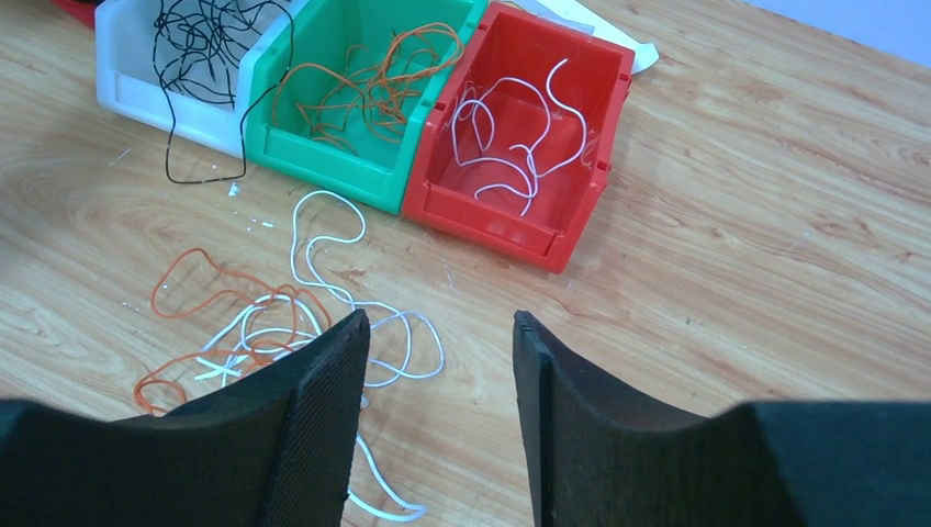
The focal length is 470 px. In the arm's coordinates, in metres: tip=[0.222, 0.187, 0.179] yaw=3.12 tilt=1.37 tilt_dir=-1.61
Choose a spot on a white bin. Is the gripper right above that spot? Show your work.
White bin: at (131, 96)
Going straight down, the gripper lands at: (425, 420)
Error right in the image ≈ -0.224 m
Error up in the image ≈ 0.212 m
Image right, in the arm's axes = (cos(yaw), sin(yaw)) = (cos(3.12), sin(3.12)) = (-1.000, 0.022)
Image up, in the arm's axes = (-sin(yaw), cos(yaw)) = (-0.022, -1.000)
Move = error right × image right + error up × image up = -0.224 × (-1.000, 0.022) + 0.212 × (-0.022, -1.000) = (0.219, -0.217) m
Goal = tip + move = (0.222, 0.187) + (0.219, -0.217) = (0.441, -0.030) m
Distance to move = √(0.219² + (-0.217)²) = 0.308 m
Lined up (within 0.02 m)? 0.308 ≥ 0.02, so no
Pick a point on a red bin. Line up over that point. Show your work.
Red bin: at (518, 48)
Going straight down, the gripper lands at: (425, 420)
Error right in the image ≈ 0.061 m
Error up in the image ≈ 0.278 m
Image right, in the arm's axes = (cos(yaw), sin(yaw)) = (cos(3.12), sin(3.12)) = (-1.000, 0.022)
Image up, in the arm's axes = (-sin(yaw), cos(yaw)) = (-0.022, -1.000)
Move = error right × image right + error up × image up = 0.061 × (-1.000, 0.022) + 0.278 × (-0.022, -1.000) = (-0.067, -0.277) m
Goal = tip + move = (0.222, 0.187) + (-0.067, -0.277) = (0.155, -0.090) m
Distance to move = √((-0.067)² + (-0.277)²) = 0.285 m
Lined up before the move (within 0.02 m)? 0.285 ≥ 0.02, so no
